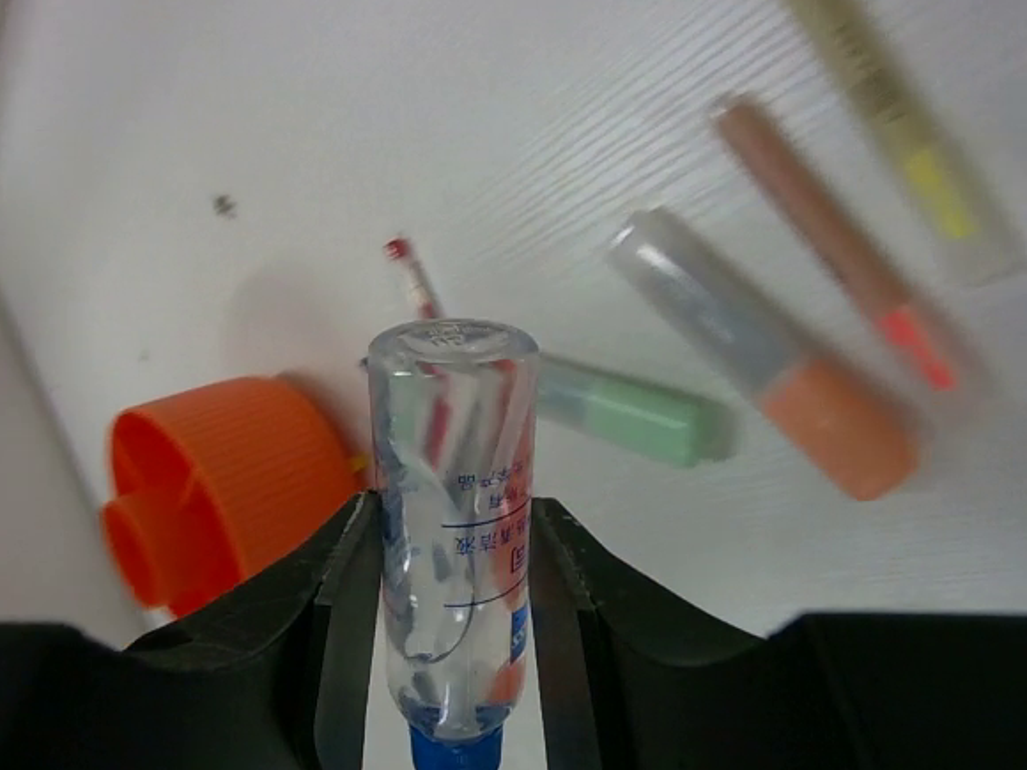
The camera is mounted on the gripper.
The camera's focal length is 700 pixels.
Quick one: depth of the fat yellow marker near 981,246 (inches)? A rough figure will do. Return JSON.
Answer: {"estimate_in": 7}
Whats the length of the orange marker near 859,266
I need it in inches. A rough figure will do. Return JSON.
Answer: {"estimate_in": 4}
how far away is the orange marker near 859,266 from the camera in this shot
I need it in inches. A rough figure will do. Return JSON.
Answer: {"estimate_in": 8}
